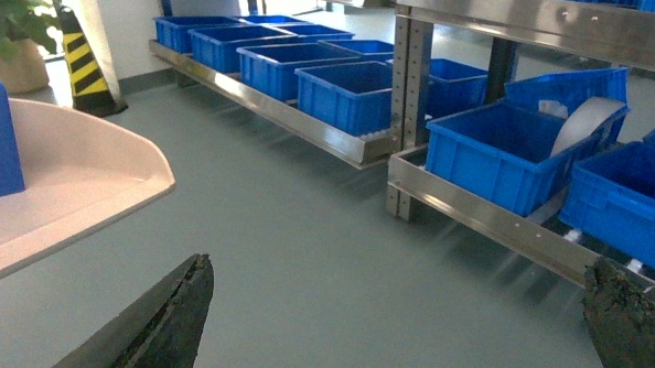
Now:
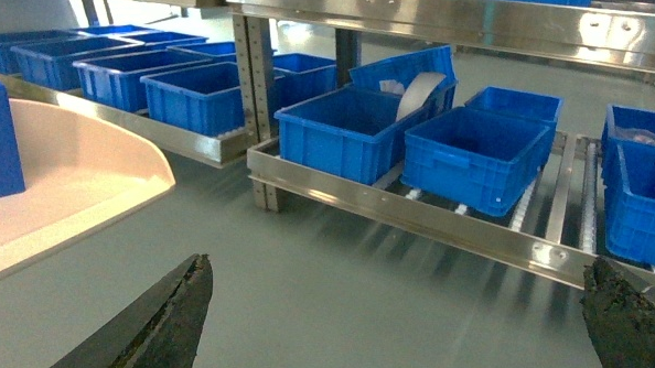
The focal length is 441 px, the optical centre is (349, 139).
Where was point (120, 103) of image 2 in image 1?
[273, 91]
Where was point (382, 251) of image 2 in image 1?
[518, 287]
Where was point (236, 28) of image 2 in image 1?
[398, 30]
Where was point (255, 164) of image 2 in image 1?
[396, 171]
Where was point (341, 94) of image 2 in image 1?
[494, 109]
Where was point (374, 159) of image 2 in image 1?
[533, 189]
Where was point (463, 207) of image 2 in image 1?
[637, 264]
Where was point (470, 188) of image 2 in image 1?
[650, 243]
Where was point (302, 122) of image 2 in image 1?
[457, 137]
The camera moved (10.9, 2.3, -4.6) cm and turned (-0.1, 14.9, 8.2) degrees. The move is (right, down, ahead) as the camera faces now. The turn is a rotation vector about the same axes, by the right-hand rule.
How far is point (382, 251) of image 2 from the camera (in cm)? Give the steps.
Same point in image 1: (518, 287)
Lens distortion: small
Corrected for the turn = (518, 287) rotated by (0.1, -14.9, -8.2) degrees = (414, 260)
Shift in x = 414 - 382 = 32 px
Pixels from centre = 414 - 349 = 65 px
Depth = (focal length * move right - pixels from centre * move ahead) / shift = (441 * 10.9 - 65 * (-4.6)) / 32 = (4806.9 - (-299)) / 32 = 5105.9 / 32 = 159.6 cm
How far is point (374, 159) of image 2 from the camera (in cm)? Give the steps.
Same point in image 1: (533, 189)
Lens distortion: small
Corrected for the turn = (533, 189) rotated by (0.1, -14.9, -8.2) degrees = (414, 168)
Shift in x = 414 - 374 = 40 px
Pixels from centre = 414 - 349 = 65 px
Depth = (focal length * move right - pixels from centre * move ahead) / shift = (441 * 10.9 - 65 * (-4.6)) / 40 = (4806.9 - (-299)) / 40 = 5105.9 / 40 = 127.6 cm
